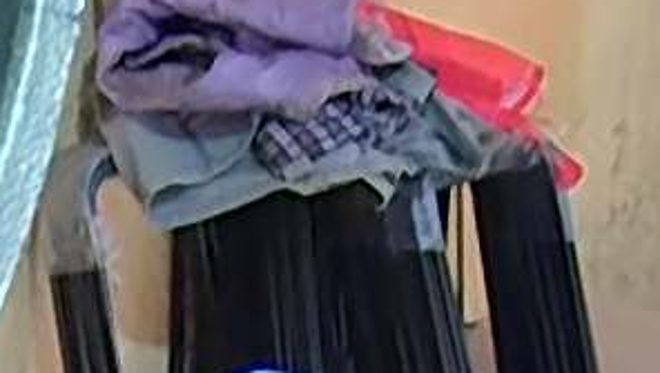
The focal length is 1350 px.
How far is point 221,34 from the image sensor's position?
1550 millimetres

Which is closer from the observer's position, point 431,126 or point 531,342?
point 431,126

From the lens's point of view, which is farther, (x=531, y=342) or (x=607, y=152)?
(x=607, y=152)

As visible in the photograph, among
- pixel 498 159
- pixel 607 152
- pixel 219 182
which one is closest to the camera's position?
pixel 219 182

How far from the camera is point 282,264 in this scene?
1714 millimetres

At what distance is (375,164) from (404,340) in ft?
0.769

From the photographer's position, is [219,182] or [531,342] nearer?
[219,182]

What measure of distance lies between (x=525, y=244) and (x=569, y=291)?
0.084 metres

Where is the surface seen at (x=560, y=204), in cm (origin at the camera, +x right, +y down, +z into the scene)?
(30.1, 2.4, 181.0)

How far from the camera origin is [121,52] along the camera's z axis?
1.552m

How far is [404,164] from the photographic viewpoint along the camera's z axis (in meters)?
1.624

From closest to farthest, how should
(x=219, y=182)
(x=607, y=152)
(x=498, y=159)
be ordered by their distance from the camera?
(x=219, y=182), (x=498, y=159), (x=607, y=152)

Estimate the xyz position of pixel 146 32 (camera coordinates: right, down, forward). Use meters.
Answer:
(-0.211, -0.177, 1.549)

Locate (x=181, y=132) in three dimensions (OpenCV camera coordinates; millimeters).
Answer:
(-169, -61, 1539)

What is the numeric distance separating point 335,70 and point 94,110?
1.000 feet

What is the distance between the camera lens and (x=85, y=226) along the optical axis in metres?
1.500

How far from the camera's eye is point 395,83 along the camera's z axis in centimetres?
155.5

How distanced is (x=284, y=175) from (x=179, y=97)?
0.151m

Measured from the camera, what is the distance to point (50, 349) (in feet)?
5.234

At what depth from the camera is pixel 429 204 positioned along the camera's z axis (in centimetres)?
163.9

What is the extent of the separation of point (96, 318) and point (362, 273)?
1.078 ft

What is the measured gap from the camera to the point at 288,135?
59.73 inches

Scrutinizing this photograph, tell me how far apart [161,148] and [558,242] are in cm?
58.8
